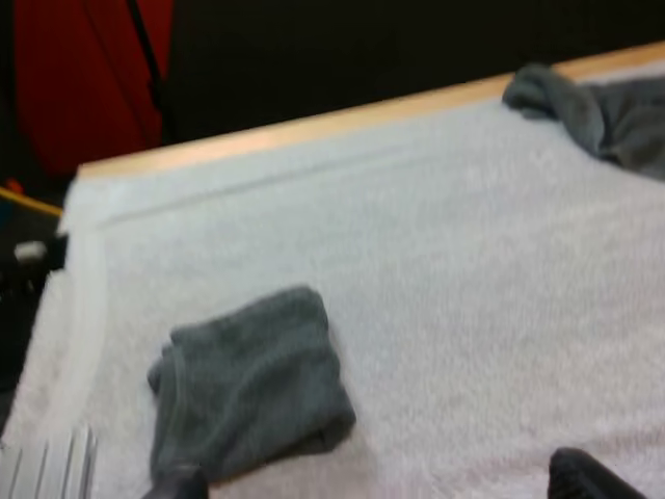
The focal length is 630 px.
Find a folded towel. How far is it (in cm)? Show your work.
Position in the image: (250, 386)
Edge pixels: (155, 426), (338, 360)
Span in pixels = √((338 - 155)² + (426 - 360)²) = 195 px
True span ≈ 13.6 cm
Distance from the camera = focal length · true span / span in pixels = 630 · 13.6 / 195 = 43.9 cm
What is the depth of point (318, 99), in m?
1.248
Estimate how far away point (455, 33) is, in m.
1.181
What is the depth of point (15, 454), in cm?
45.0
